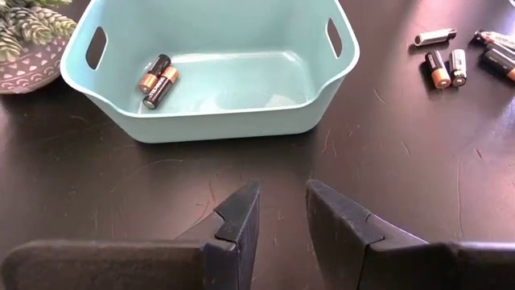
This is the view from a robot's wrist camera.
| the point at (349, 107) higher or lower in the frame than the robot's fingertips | higher |
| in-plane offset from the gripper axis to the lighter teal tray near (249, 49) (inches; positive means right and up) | -0.9, +2.3 |
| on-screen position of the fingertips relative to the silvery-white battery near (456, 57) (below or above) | below |
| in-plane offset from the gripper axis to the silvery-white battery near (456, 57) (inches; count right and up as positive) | +8.1, +2.0 |
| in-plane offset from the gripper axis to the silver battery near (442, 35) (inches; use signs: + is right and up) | +8.2, +3.0 |
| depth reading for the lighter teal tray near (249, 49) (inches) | 11.3 |
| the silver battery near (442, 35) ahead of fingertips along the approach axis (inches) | 9.5 |
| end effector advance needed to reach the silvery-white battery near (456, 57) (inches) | 8.1 |
